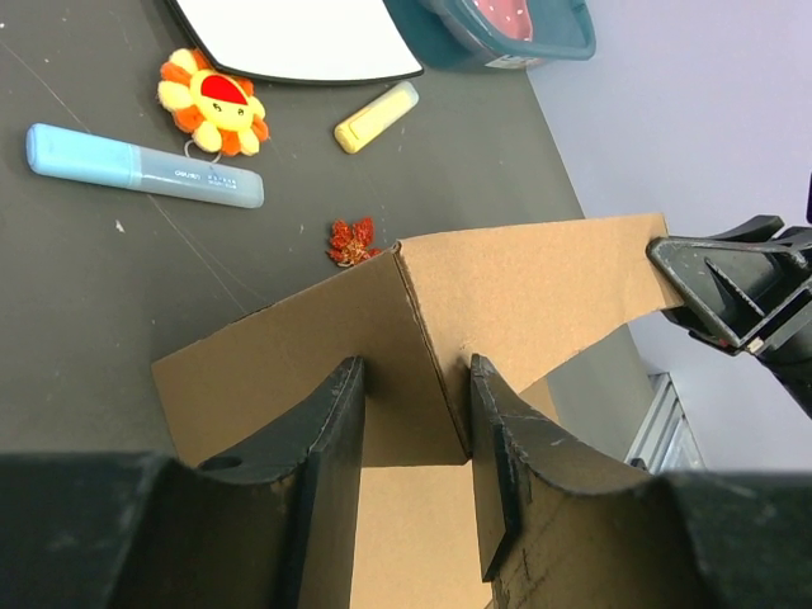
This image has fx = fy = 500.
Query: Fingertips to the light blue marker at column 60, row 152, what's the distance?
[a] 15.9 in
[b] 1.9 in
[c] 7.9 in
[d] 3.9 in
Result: [c] 7.9 in
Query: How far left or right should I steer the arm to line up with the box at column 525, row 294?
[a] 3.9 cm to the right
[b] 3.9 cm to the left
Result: [a] 3.9 cm to the right
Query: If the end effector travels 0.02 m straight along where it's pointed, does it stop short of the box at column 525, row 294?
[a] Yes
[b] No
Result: [a] Yes
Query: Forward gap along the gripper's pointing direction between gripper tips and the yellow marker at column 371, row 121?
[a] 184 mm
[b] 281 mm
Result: [b] 281 mm
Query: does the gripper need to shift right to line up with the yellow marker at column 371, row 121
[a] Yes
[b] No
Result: [b] No
